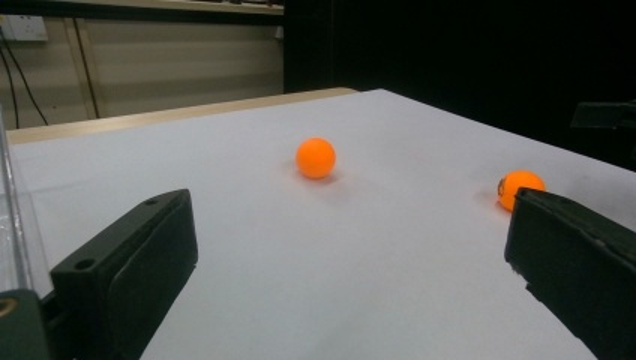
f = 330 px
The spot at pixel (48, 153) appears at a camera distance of 12.0 inches.
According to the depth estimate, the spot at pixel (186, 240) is 3.0 inches from the camera.
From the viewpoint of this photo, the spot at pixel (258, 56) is 66.5 inches away.
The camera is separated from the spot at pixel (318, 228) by 10.1 inches.
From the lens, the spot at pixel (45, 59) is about 44.4 inches away.
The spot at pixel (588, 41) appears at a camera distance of 26.0 inches.
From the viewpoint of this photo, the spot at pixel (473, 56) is 33.5 inches away.
